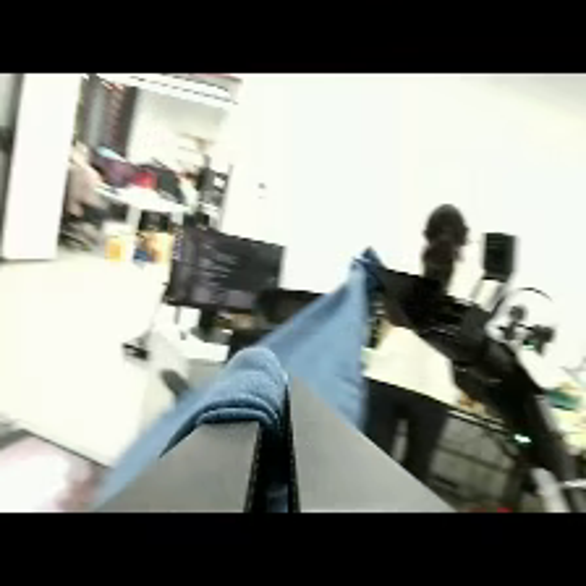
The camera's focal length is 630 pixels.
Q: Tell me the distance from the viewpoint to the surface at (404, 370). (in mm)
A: 2465
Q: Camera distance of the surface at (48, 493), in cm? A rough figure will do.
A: 124
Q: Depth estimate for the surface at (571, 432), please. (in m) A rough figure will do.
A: 2.70
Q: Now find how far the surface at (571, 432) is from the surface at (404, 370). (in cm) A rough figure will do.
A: 85
